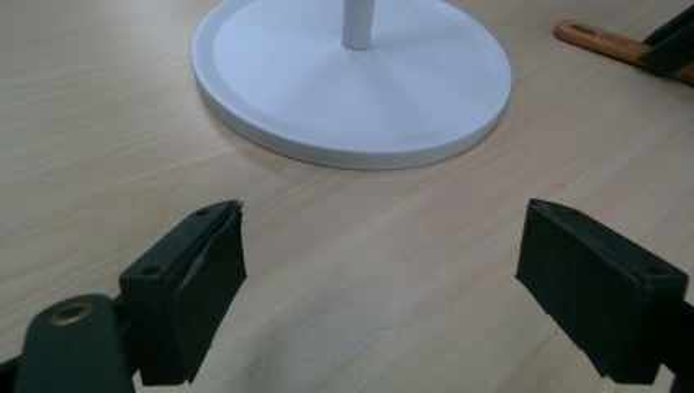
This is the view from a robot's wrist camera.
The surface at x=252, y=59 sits 21.5 cm from the camera.
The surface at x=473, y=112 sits 20.6 cm from the camera.
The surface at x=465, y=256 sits 16.0 cm from the camera.
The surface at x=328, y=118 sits 19.0 cm from the camera.
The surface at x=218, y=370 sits 12.3 cm from the camera.
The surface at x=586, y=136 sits 21.8 cm from the camera.
